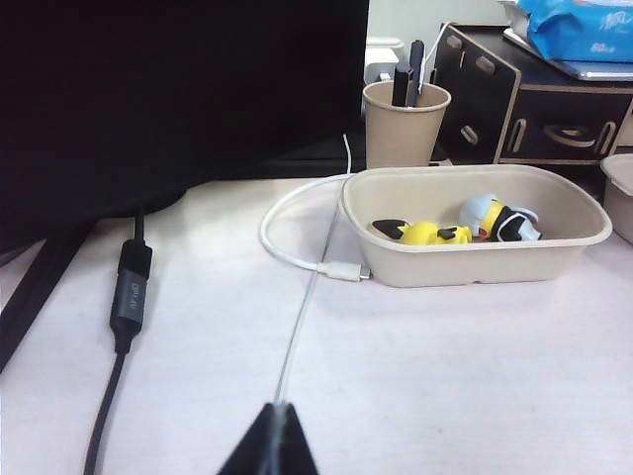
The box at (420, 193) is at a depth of 15.1 in.
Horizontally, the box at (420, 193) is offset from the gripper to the right.
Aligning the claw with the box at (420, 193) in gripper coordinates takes 3.5 in to the right and 2.9 in down.
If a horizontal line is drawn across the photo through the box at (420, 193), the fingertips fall below it.
